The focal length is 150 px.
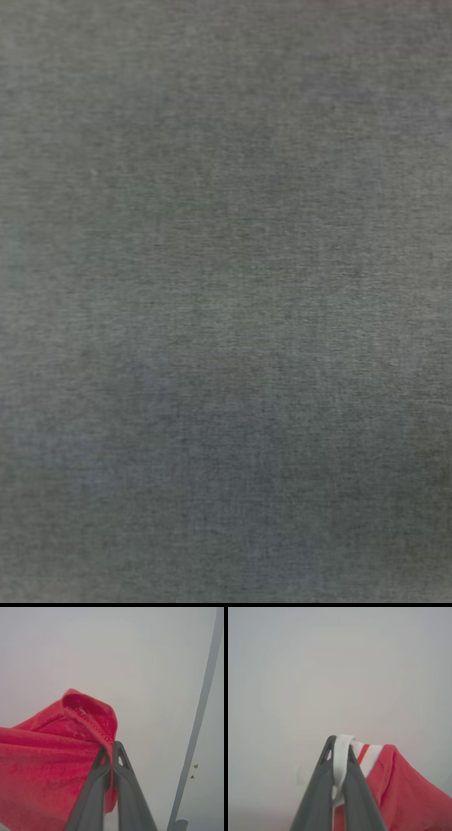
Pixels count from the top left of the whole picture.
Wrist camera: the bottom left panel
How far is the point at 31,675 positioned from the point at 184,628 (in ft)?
1.22

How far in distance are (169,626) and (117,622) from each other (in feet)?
0.39

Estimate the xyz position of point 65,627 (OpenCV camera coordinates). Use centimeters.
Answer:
(-10.5, -20.6, 34.1)

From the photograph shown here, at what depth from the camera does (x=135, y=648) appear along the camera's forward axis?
1.156 feet

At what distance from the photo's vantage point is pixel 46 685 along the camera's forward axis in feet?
1.17

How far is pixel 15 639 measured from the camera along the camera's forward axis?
0.34 meters

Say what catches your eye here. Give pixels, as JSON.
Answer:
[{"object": "stitched red hem", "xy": [91, 724]}]

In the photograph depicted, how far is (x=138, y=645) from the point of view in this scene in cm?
35.2

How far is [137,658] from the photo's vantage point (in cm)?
35.6

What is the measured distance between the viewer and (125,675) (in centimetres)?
35.9

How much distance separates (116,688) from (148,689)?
3.03 inches

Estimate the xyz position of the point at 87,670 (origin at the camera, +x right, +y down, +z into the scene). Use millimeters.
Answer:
(-56, -111, 355)

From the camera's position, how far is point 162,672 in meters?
0.36

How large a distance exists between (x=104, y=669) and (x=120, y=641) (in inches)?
2.83

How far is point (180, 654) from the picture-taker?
36.2cm
